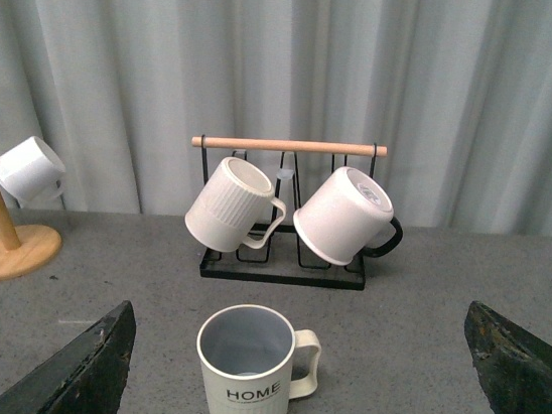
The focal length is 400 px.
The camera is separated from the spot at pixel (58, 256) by 59 cm.
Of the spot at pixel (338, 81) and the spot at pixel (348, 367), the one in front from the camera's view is the spot at pixel (348, 367).
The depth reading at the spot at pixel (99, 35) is 55 cm.
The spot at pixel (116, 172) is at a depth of 66 cm.
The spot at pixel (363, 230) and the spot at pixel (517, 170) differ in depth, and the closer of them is the spot at pixel (363, 230).
